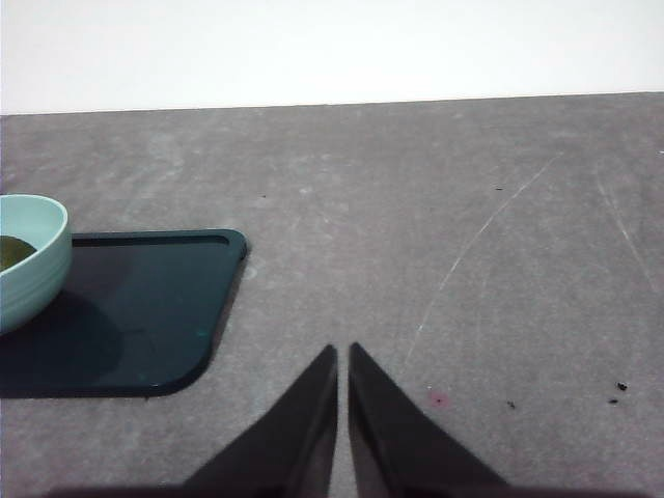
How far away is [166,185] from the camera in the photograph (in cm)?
48.7

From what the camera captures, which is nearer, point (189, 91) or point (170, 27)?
point (170, 27)

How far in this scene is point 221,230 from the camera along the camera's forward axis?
0.391 metres

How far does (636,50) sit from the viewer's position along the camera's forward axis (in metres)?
0.642

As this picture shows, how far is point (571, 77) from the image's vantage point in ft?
2.178

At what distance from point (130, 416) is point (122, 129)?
1.630 ft

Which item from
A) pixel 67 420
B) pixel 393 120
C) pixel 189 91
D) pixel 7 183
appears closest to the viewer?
pixel 67 420

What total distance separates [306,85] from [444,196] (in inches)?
13.10

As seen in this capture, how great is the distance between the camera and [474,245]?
0.373 m

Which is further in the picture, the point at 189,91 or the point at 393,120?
the point at 189,91

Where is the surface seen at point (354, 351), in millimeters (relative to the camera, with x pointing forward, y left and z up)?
(117, -4, -26)

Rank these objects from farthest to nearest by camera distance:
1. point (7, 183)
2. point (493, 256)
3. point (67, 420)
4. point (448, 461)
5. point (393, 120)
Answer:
point (393, 120)
point (7, 183)
point (493, 256)
point (67, 420)
point (448, 461)

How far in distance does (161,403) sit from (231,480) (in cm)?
21.2

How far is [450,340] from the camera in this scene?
287 millimetres

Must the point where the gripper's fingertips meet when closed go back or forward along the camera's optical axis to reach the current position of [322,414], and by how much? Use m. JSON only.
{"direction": "back", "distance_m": 0.033}

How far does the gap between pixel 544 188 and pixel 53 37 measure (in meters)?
0.668

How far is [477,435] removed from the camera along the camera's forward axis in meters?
0.233

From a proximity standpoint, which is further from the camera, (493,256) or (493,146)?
(493,146)

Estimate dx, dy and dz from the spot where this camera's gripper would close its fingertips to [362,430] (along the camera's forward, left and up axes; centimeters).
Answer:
(-2.9, -0.3, -0.7)

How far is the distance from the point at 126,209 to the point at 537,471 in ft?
1.306

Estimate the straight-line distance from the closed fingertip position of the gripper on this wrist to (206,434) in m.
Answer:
0.150

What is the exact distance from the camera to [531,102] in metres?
0.666

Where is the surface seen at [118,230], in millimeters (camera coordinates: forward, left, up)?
(412, 194, 15)

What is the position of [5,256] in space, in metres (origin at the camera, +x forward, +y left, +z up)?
(0.296, 0.211, -0.006)

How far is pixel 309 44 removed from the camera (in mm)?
647

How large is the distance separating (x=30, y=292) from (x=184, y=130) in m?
0.392

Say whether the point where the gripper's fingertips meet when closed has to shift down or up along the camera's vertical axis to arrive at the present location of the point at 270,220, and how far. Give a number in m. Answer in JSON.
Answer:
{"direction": "up", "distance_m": 0.054}
